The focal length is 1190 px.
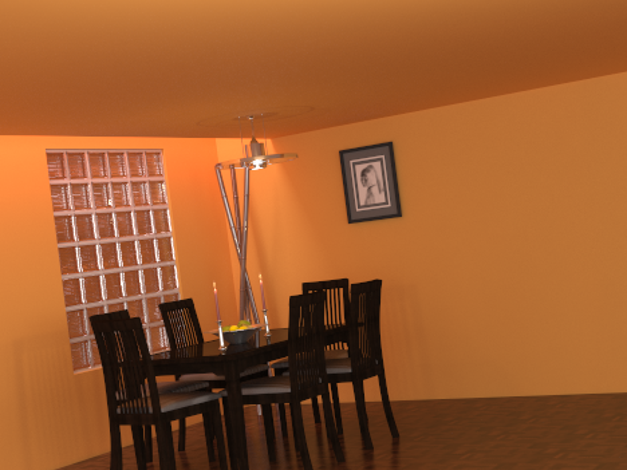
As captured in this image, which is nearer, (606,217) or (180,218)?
(606,217)

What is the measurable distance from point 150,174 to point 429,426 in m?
2.32

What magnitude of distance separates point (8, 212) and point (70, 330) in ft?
2.53

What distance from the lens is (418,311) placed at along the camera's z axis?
720cm

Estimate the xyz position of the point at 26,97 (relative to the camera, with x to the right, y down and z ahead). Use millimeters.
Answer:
(-1095, -527, 4458)

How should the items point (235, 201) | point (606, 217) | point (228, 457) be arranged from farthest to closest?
point (235, 201) → point (606, 217) → point (228, 457)

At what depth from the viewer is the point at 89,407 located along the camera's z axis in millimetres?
6466

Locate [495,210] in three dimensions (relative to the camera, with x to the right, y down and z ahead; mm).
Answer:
(1030, -137, 6931)

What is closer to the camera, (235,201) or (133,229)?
(133,229)

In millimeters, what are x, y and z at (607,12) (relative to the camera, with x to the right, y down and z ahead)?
(1054, -802, 4419)

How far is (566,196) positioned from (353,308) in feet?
5.35

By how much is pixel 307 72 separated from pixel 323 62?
0.24 m

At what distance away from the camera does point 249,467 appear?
561cm

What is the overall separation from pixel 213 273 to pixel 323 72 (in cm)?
294

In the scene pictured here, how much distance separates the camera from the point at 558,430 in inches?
225

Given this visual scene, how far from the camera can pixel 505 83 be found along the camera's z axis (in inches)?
248

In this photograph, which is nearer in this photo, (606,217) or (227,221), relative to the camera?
(606,217)

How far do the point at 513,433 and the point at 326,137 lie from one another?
2443 millimetres

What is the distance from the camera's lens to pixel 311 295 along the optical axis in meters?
5.36

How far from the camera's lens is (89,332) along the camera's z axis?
21.5 feet

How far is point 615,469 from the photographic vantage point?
15.6 feet

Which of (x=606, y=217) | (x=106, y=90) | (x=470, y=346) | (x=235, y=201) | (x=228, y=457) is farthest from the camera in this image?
(x=235, y=201)

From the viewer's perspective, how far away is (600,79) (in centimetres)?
660
